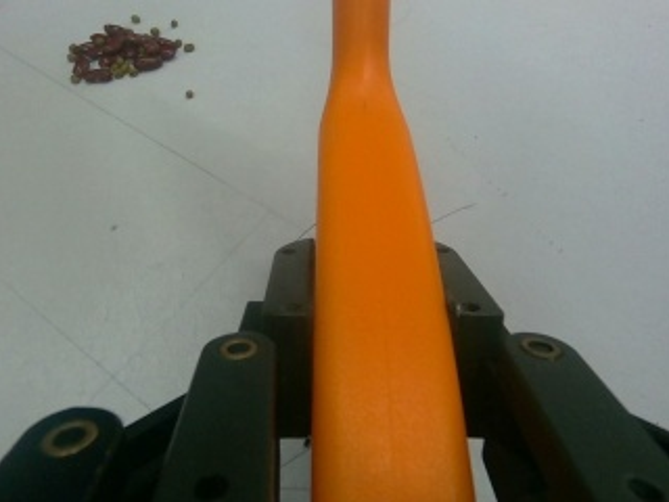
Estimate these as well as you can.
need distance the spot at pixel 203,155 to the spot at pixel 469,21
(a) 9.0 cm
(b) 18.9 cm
(b) 18.9 cm
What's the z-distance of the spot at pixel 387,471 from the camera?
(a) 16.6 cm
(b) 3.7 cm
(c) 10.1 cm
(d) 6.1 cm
(d) 6.1 cm
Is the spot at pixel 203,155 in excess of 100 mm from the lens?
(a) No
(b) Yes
(b) Yes
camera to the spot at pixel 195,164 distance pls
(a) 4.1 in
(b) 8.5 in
(b) 8.5 in
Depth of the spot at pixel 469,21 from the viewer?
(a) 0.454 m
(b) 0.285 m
(b) 0.285 m
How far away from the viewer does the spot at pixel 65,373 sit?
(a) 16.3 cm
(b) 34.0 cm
(a) 16.3 cm
